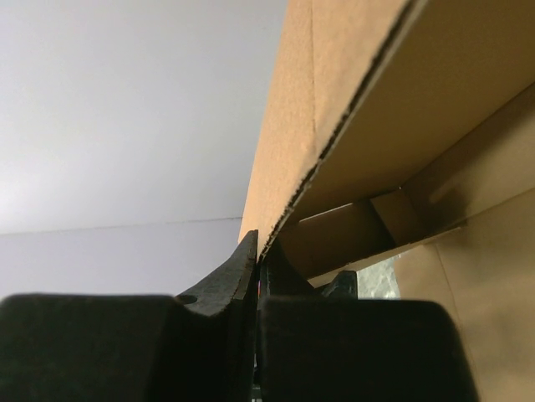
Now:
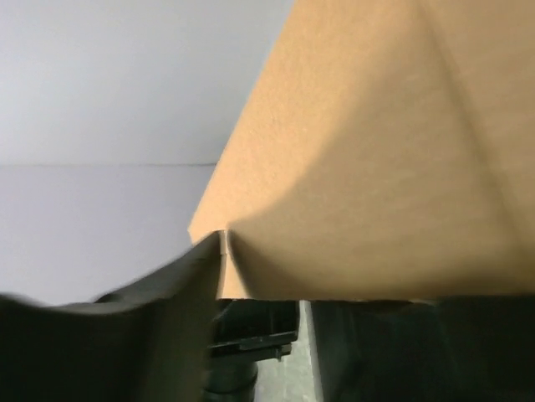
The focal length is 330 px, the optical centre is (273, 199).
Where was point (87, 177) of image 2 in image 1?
[137, 235]
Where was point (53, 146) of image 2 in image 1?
[108, 210]
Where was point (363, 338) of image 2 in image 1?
on the gripper
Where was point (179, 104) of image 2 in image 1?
[217, 163]
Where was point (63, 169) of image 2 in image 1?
[116, 230]
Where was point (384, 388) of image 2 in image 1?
on the gripper
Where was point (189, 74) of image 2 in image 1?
[225, 135]
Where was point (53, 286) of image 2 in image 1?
hidden
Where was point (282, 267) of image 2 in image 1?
moved
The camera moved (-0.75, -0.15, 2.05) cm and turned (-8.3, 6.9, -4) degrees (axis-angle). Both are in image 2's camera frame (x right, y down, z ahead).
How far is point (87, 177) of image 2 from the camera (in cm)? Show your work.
In image 1: (137, 235)
Lens distortion: small
Corrected for the turn = (137, 235) rotated by (8.3, -6.9, 4) degrees = (88, 176)
Disparity in x = 88 - 87 = 1 px, too small to triangulate
Estimated depth ≈ 82.6 cm
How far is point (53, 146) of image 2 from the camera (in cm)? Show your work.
In image 1: (108, 210)
Lens distortion: small
Corrected for the turn = (108, 210) rotated by (8.3, -6.9, 4) degrees = (54, 147)
Disparity in x = 54 - 53 = 1 px, too small to triangulate
Estimated depth ≈ 75.9 cm
